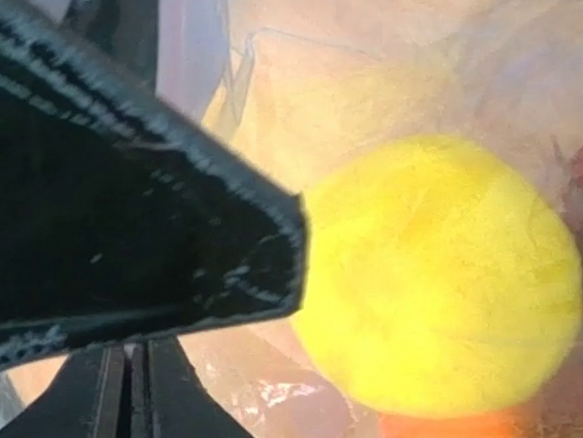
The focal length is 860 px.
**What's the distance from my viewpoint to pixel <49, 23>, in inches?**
Around 2.9 in.

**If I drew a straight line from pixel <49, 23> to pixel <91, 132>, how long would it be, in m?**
Approximately 0.011 m.

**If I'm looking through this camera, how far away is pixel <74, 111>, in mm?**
Maybe 76 mm.

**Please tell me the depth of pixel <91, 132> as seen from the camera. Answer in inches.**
It's roughly 3.1 in from the lens.

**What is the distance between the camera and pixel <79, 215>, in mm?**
I'd say 81 mm.

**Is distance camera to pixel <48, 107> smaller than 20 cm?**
Yep.

